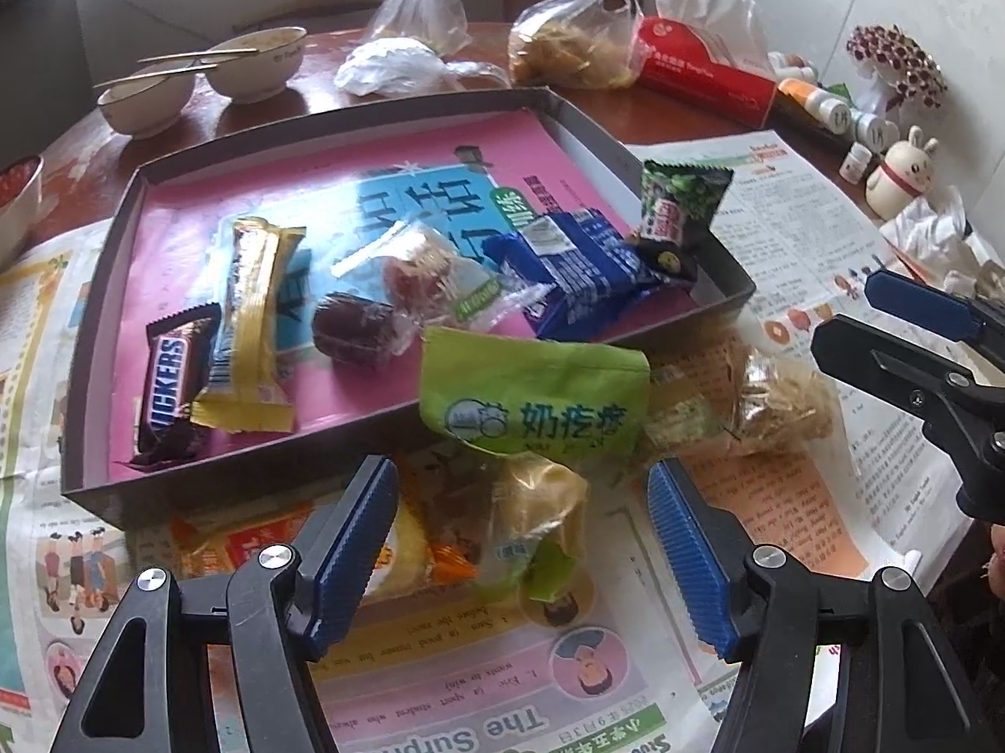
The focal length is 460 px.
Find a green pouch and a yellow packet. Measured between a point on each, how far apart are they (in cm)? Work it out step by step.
Green pouch: at (559, 400), depth ≈ 14.9 cm
Yellow packet: at (244, 397), depth ≈ 14.5 cm
Difference across the image ≈ 11.4 cm
Depth difference = 14.9 − 14.5 = 0.4 cm
Total distance = √(difference across the image² + depth difference²) = √(11.4² + 0.4²) = 11.4 cm
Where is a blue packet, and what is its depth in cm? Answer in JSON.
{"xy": [576, 252], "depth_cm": 20.1}
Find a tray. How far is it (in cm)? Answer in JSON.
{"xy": [597, 155], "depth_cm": 28.4}
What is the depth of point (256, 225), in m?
0.189
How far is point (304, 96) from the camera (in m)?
0.366
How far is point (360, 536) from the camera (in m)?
0.087
